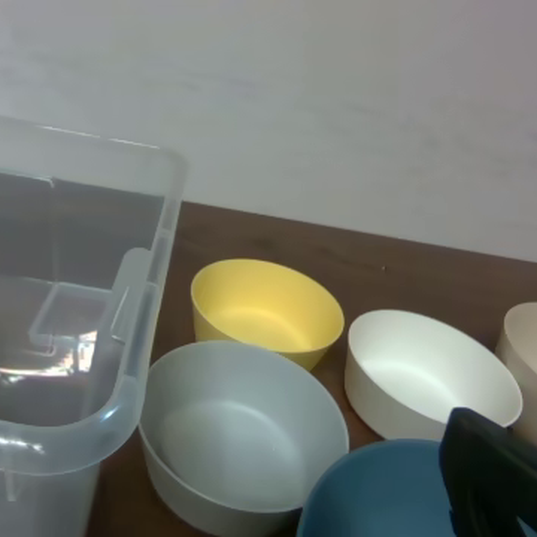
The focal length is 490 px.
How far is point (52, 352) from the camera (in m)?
0.335
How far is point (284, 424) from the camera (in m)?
0.306
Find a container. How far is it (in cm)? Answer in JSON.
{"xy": [424, 372], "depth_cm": 38.4}
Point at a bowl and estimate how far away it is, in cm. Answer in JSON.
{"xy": [242, 427], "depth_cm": 31.0}
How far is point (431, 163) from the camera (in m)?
0.570
